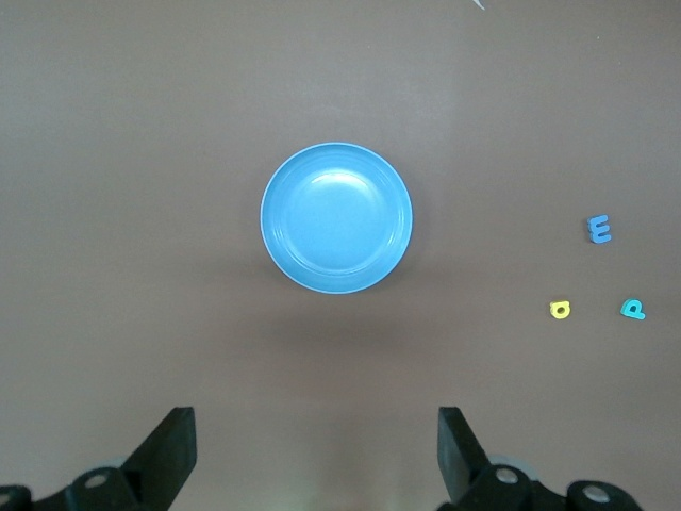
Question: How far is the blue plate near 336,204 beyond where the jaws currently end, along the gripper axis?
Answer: 0.40 metres

